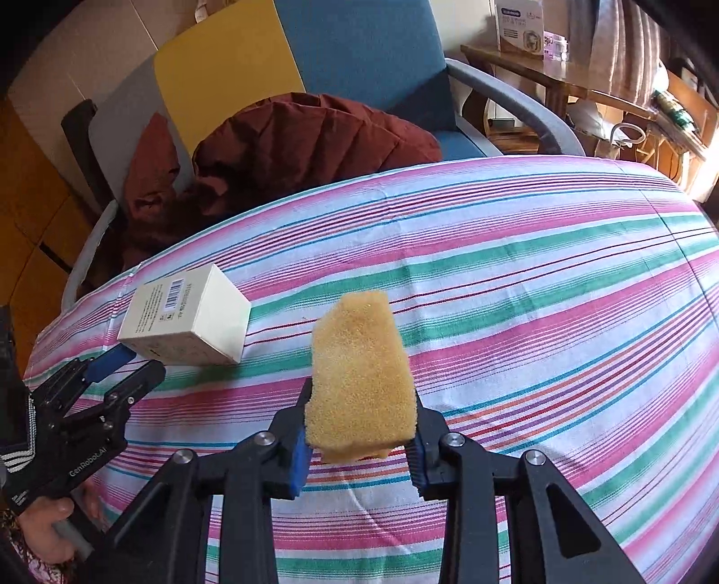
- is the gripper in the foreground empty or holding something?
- holding something
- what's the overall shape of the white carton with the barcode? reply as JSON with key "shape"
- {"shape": "box"}
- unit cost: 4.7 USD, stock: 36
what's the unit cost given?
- The unit cost is 4.7 USD.
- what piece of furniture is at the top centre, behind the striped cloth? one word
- chair
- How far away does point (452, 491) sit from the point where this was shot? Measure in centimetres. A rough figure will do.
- 6 cm.
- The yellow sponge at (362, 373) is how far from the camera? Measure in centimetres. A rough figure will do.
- 10 cm.
